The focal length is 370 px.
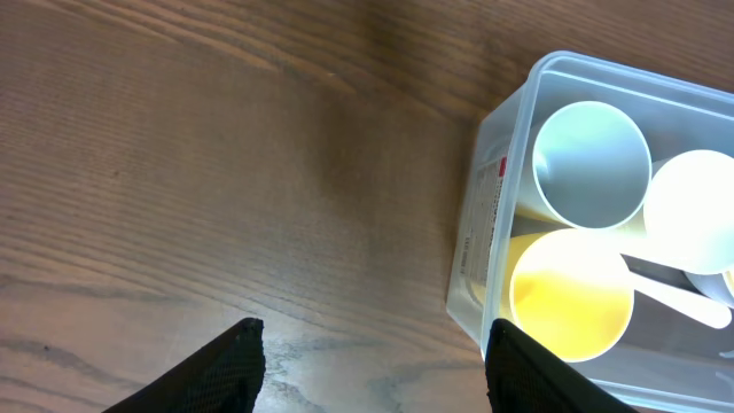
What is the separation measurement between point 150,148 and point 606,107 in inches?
11.87

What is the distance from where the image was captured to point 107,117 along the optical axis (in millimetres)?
266

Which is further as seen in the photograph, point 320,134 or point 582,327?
point 320,134

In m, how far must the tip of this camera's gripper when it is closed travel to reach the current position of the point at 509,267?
0.145

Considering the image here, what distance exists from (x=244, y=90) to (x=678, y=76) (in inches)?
14.63

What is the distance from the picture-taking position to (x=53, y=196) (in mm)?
260

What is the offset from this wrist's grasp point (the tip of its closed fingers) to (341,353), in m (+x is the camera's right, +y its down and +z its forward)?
(-0.020, 0.077, 0.186)

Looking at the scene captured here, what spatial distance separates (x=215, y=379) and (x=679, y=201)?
0.265m

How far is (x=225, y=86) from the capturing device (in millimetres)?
278

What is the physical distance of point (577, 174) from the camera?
0.895ft

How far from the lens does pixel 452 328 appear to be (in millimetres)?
293

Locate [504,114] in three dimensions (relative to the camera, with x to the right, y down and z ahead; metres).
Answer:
(0.093, -0.065, 0.257)

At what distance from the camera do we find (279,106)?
0.283m

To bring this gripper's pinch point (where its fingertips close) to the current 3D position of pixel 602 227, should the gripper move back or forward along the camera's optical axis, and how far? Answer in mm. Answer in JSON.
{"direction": "forward", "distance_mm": 121}

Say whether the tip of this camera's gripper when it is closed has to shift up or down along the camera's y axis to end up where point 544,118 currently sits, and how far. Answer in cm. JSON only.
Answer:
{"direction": "up", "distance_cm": 8.9}

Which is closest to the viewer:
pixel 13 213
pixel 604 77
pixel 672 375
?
pixel 604 77

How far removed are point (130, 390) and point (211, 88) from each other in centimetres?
22.5

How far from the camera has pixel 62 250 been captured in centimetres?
25.9

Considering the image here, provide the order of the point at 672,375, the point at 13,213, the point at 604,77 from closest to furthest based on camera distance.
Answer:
the point at 604,77, the point at 13,213, the point at 672,375

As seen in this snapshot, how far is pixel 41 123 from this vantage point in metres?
0.261

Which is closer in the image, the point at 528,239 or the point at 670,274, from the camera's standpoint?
the point at 528,239

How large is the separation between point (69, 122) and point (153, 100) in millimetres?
59

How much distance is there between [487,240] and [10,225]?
319 mm

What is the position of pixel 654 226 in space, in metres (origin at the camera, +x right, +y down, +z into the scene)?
(0.171, 0.011, 0.221)

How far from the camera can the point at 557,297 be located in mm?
258

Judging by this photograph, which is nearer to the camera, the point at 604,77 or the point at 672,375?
the point at 604,77

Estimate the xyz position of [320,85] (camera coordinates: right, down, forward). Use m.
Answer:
(-0.038, -0.094, 0.287)
